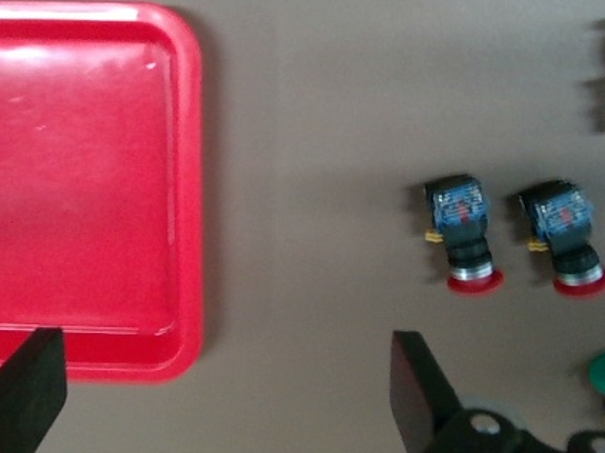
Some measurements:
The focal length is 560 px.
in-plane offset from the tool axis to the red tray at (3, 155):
17.4 cm left, 4.2 cm up
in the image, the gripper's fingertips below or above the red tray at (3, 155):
below
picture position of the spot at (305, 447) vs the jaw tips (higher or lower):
lower
